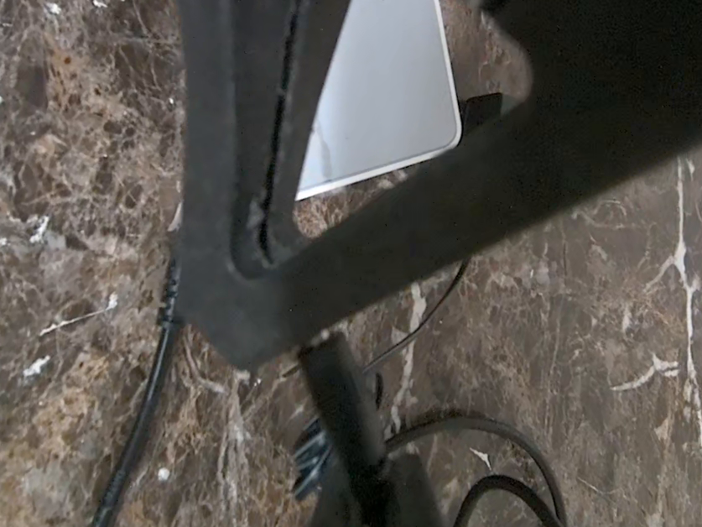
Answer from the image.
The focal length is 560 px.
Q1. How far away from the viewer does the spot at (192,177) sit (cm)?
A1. About 7.7 cm

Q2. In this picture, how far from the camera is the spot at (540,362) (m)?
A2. About 0.311 m

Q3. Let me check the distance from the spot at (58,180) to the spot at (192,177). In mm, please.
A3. About 132 mm

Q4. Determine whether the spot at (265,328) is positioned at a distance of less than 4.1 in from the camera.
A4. Yep

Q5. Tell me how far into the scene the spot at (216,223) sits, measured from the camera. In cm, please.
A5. About 7.8 cm

